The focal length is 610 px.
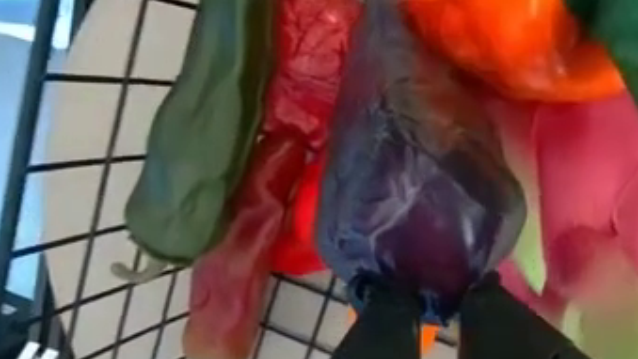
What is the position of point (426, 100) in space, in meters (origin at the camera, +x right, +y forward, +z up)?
(0.021, 0.116, 0.015)

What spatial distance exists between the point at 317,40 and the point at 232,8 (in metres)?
0.035

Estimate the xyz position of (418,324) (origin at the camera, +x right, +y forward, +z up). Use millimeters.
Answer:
(14, 81, -20)

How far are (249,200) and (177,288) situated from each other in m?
0.105

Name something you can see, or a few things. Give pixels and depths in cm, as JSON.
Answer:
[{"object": "green pod", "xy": [204, 74], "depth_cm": 20.7}, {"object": "pink dragon fruit", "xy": [608, 185], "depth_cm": 16.0}, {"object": "carrot", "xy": [514, 23], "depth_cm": 12.5}, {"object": "purple eggplant", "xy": [411, 168], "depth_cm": 10.4}, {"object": "red chili", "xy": [271, 147], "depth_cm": 22.9}]

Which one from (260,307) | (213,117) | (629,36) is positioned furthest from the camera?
(260,307)

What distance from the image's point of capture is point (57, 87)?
314 mm

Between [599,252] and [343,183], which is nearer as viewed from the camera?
[343,183]

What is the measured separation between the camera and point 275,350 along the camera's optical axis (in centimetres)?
30.4

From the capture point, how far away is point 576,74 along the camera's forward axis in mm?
128

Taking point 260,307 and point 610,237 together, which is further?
point 260,307

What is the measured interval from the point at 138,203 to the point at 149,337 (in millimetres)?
130

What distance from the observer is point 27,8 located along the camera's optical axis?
103.0cm

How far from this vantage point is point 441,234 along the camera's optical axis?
0.332 ft

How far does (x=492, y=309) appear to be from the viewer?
3.31 inches

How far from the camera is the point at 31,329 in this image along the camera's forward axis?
343mm

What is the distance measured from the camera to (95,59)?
0.995 ft

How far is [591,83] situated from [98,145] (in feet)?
0.820
